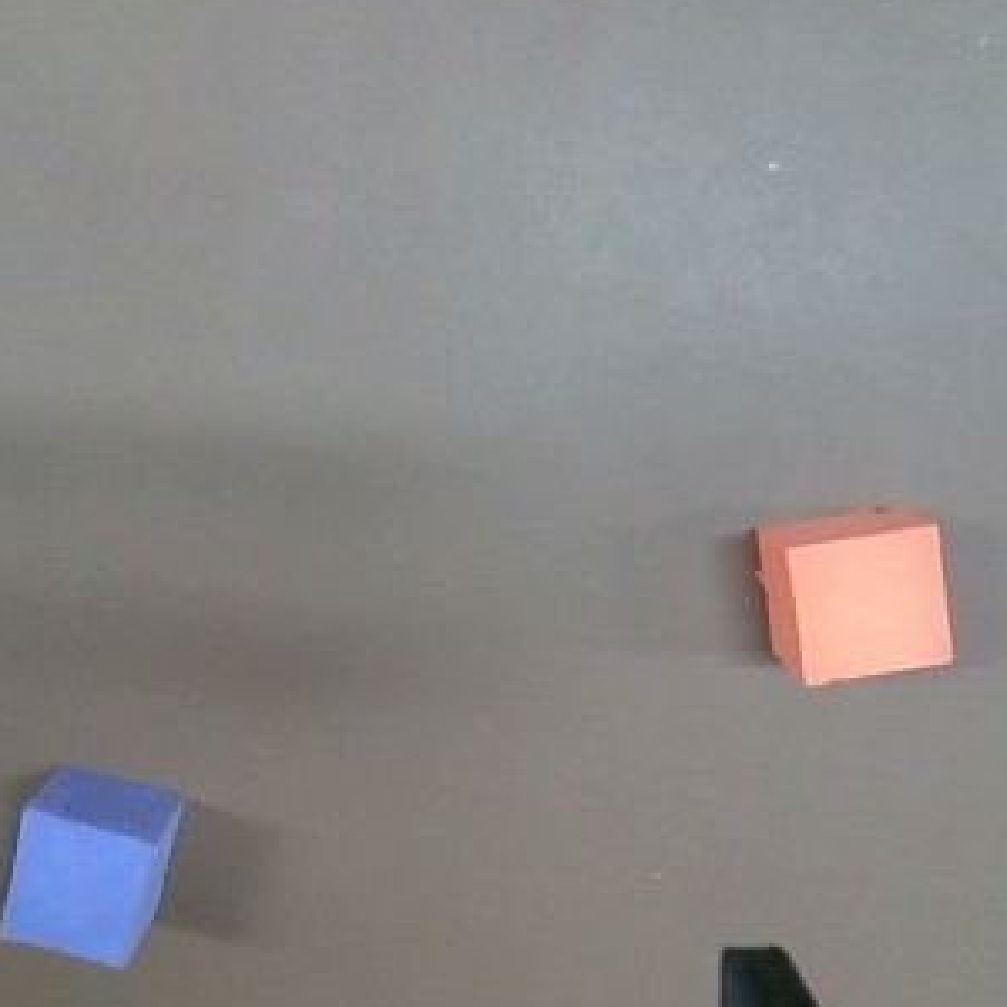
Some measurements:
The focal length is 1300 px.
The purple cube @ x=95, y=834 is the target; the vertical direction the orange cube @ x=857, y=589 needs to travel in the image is down.
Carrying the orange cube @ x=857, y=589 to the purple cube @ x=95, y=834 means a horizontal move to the left in the frame.
